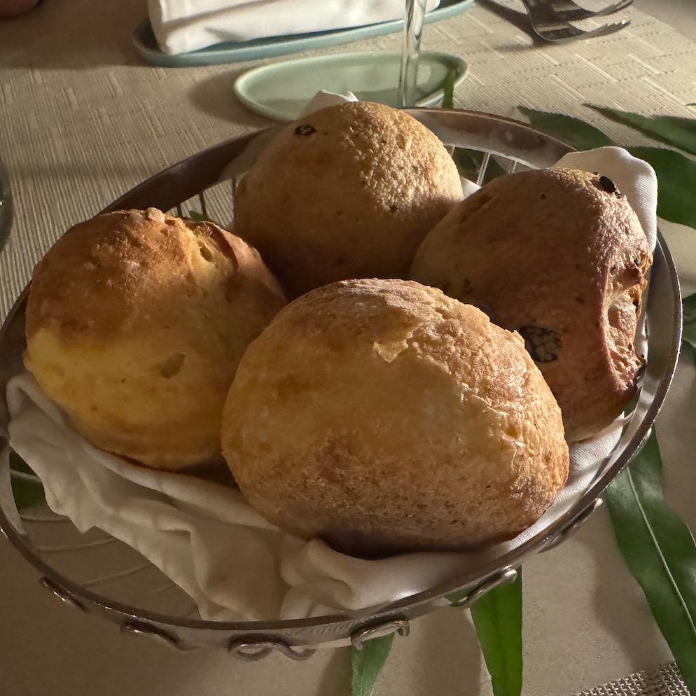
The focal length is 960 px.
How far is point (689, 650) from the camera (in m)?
0.282
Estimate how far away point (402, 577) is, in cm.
22.3
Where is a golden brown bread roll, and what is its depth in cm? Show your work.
Position in the image: (392, 421)
Opposite edges: (228, 393), (566, 453)
Span in the image = sqrt((566 - 228)^2 + (453 - 393)^2) = 343 px
Real span: about 7.7 cm
Depth = focal length * real span / span in the image = 960 * 7.7 / 343 = 21.6 cm
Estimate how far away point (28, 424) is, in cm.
26.6
